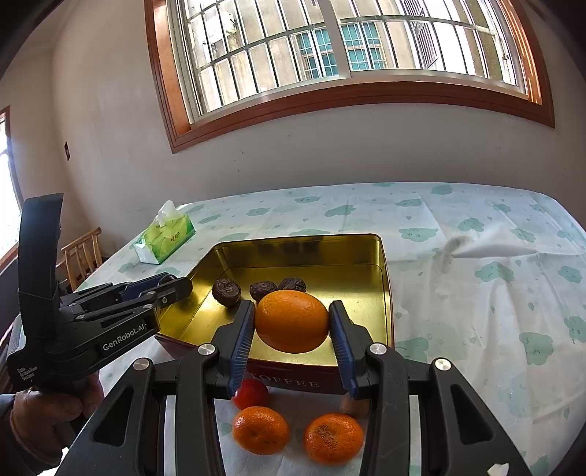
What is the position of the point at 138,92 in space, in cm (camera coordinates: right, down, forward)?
(-76.5, -78.6, 72.1)

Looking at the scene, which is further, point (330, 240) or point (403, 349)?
point (330, 240)

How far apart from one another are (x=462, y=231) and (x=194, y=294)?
1.413 feet

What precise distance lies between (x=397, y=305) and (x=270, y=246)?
7.27 inches

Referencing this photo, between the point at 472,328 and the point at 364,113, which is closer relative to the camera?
the point at 472,328

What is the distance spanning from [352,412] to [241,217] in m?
0.49

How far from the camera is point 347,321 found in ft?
0.32

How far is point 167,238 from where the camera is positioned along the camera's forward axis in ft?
1.45

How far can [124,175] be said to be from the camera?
1072mm

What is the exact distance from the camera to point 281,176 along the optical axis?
75.7cm

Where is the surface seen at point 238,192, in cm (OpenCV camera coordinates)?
(-21.0, -22.3, 86.0)

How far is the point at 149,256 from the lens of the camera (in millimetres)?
427

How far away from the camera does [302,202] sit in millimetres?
541

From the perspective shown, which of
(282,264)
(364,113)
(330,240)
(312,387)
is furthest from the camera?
(364,113)

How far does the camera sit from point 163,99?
2.305 ft

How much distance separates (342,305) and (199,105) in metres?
1.12

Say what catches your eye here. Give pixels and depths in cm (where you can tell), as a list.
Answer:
- red fruit (251, 394): 15.0 cm
- wooden chair (82, 256)

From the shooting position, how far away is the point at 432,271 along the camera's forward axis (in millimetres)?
241
